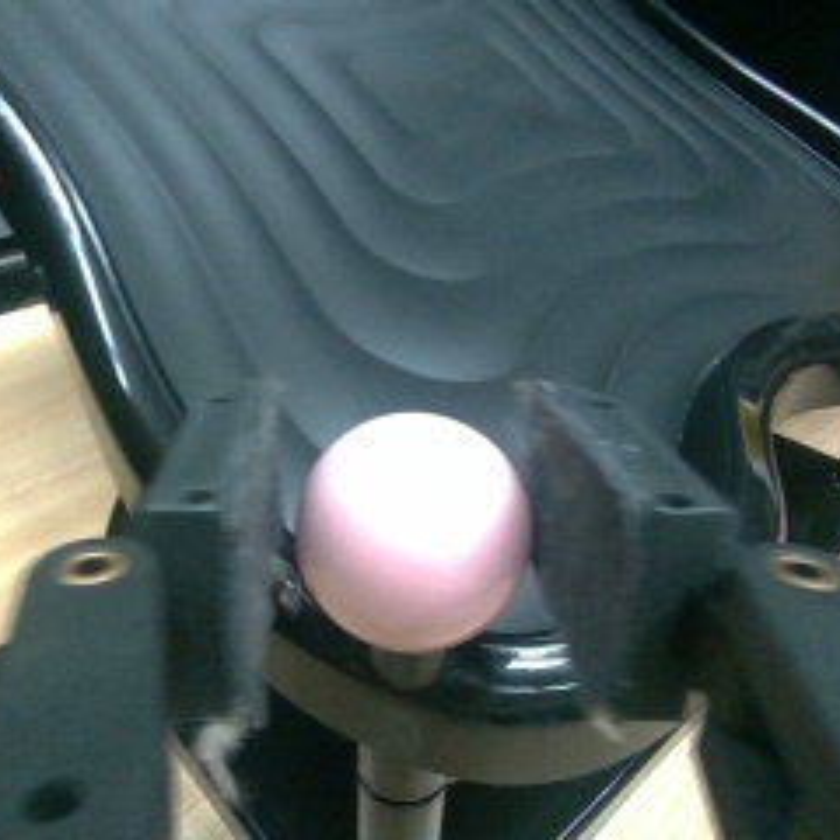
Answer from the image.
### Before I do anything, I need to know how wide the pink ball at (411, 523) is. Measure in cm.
Best guess: 2.7 cm.

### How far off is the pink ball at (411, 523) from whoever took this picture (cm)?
8.2 cm or so.

